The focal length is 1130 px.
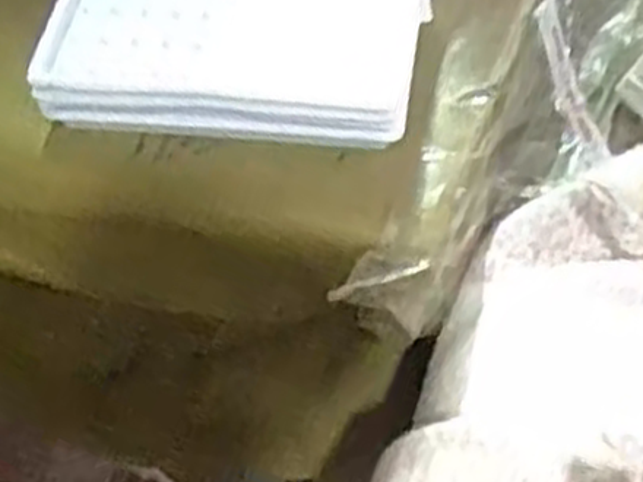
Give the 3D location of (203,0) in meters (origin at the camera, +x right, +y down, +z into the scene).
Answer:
(-0.045, -0.091, 0.432)

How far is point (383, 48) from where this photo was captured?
1.344 feet

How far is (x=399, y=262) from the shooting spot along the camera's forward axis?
373 millimetres

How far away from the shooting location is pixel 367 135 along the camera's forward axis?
0.394 meters

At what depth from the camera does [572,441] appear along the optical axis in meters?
0.346

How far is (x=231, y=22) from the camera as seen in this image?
42.3 centimetres

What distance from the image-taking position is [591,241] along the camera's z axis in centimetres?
40.4

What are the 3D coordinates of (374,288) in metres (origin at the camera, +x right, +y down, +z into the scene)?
(0.018, 0.016, 0.369)

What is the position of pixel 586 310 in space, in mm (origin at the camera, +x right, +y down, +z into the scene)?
(91, 24, 387)

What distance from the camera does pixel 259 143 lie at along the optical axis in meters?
0.404

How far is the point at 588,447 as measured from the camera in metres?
0.344

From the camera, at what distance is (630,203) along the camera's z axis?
406 mm
